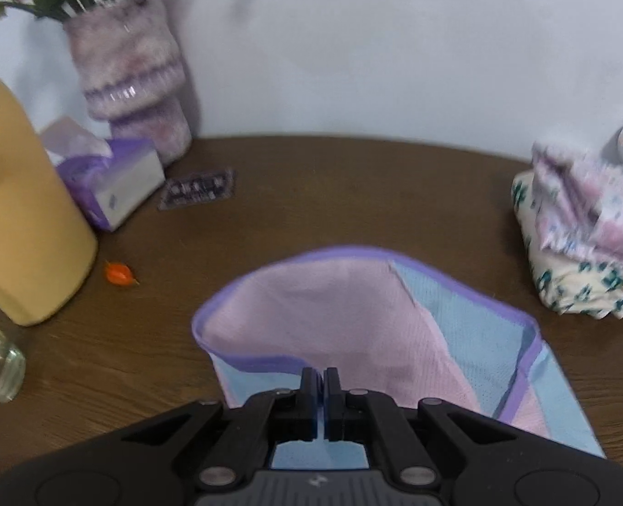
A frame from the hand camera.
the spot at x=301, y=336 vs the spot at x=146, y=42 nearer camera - the spot at x=301, y=336
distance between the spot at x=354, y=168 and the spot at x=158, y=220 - 222 millimetres
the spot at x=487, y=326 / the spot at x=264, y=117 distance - 382 millimetres
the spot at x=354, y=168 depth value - 375 millimetres
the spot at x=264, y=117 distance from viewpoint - 446 millimetres
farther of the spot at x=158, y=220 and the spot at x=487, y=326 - the spot at x=158, y=220
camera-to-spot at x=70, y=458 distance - 51 millimetres
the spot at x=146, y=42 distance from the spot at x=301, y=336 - 353 millimetres
